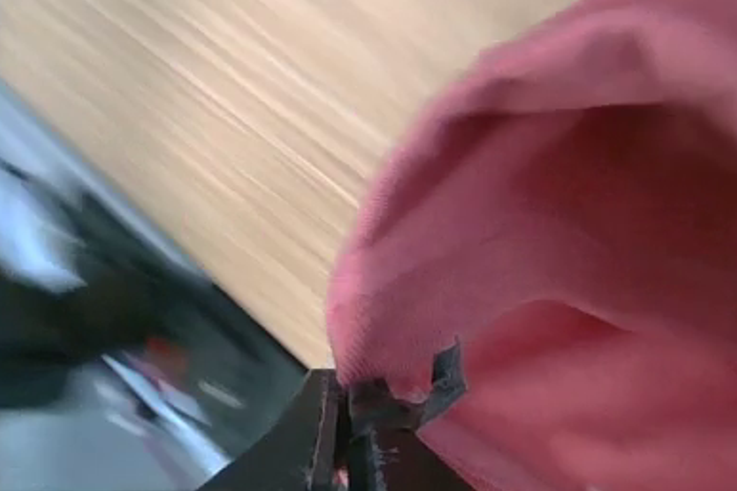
[INFO] the fabric at 676,214 lateral side vs the fingertips: right
[INFO] remaining end effector advance to the fabric at 676,214: 92 mm
